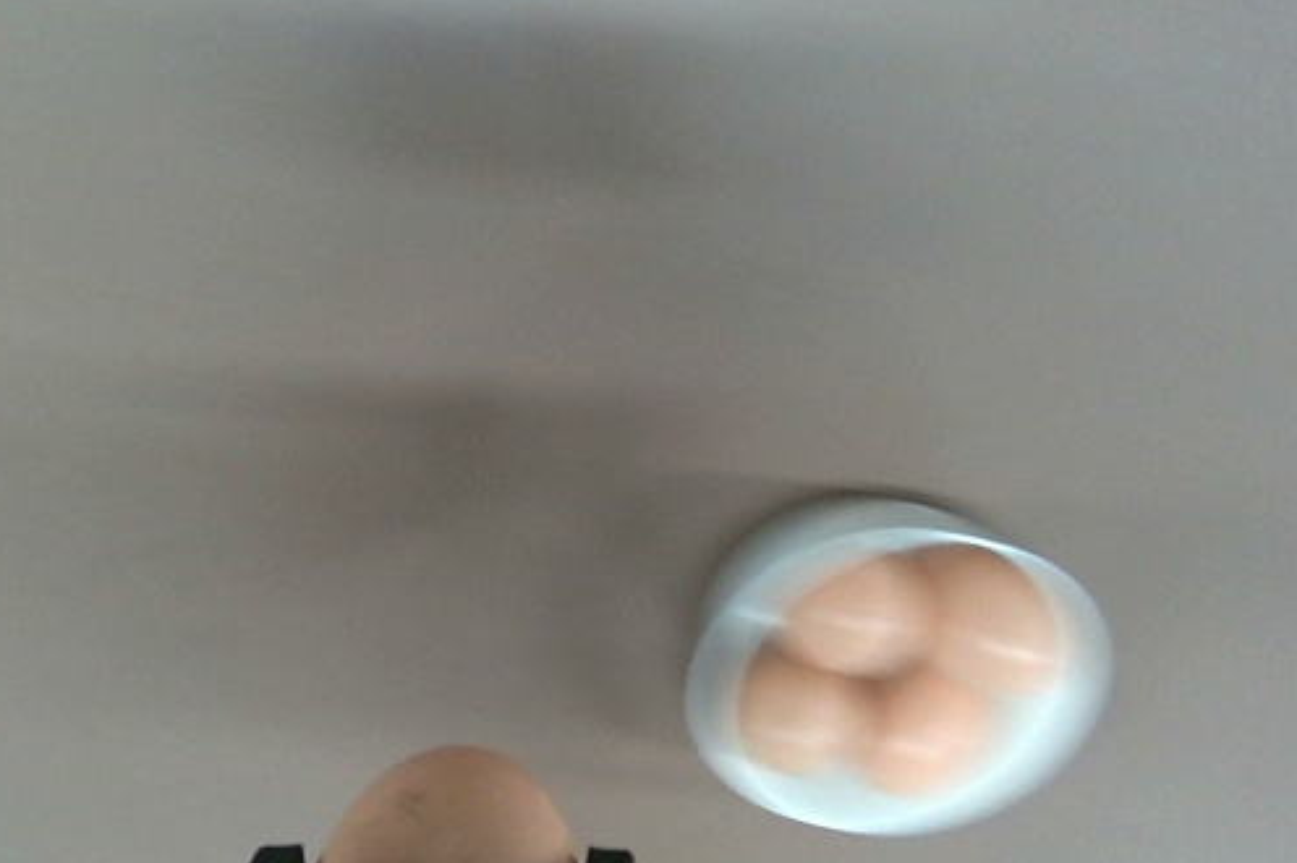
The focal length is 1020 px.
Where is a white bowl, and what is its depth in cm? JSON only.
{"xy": [809, 545], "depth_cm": 32.1}
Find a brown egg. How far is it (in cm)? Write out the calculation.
Pixel: (861, 623)
Edges: (804, 659), (925, 586)
Apparent size = sqrt((925 - 804)**2 + (659 - 586)**2) = 141 px
Real size ~ 4.3 cm
Depth = focal length * real size / apparent size = 1020 * 4.3 / 141 = 31.1 cm
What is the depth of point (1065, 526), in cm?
34.5
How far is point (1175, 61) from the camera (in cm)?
27.5
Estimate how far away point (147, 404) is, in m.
0.325
